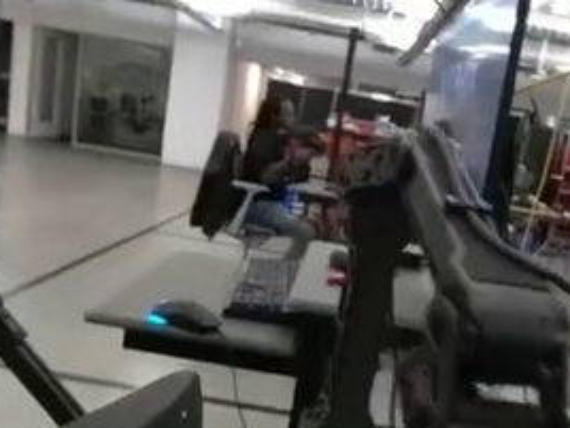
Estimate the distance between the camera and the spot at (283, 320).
4.1 ft
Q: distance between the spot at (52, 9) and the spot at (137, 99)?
2.9 ft
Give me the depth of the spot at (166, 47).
18.0 ft
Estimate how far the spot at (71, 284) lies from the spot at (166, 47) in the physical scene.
6.9 ft
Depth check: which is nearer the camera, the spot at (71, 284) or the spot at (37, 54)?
The spot at (71, 284)
